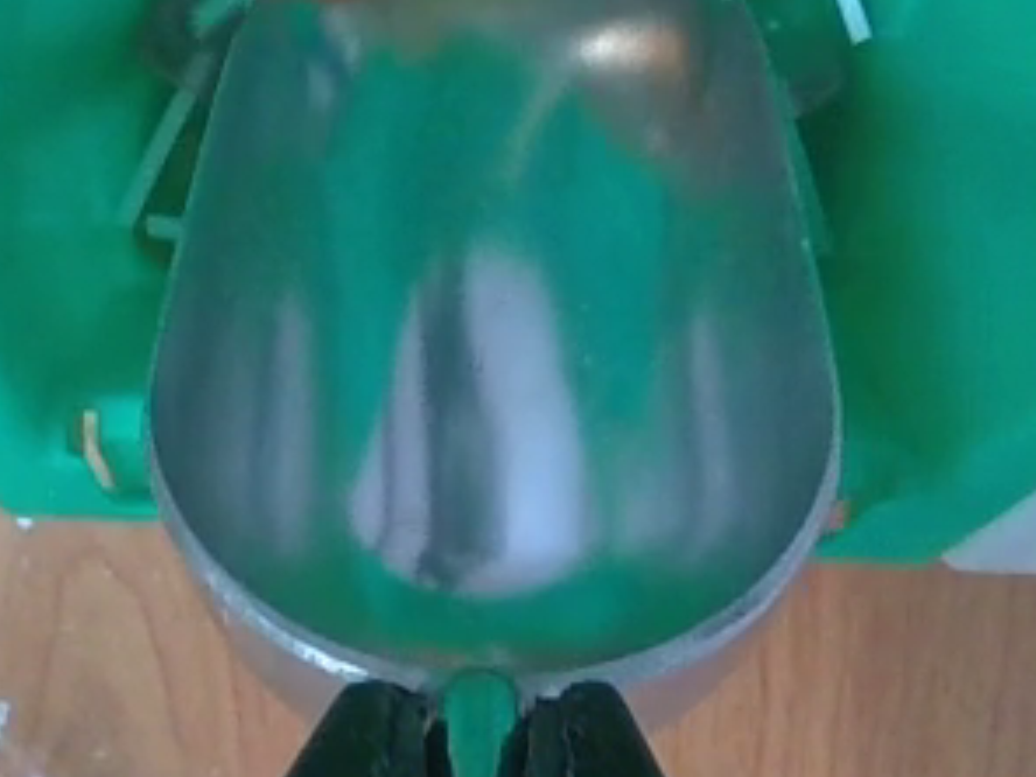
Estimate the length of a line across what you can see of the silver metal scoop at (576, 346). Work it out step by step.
Real size ≈ 5.9 cm
Edges: (151, 432), (817, 298)
Size in the image = √((817 - 151)² + (432 - 298)²) = 679 px
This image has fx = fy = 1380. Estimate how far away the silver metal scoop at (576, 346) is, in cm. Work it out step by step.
Distance from the camera = focal length × real size / size in the image = 1380 × 5.9 / 679 = 12.0 cm
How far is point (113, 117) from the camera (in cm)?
16.9
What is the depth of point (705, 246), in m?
0.128
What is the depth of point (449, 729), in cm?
8.7
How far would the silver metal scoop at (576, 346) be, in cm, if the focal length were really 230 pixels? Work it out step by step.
Distance from the camera = focal length × real size / size in the image = 230 × 5.9 / 679 = 2.0 cm
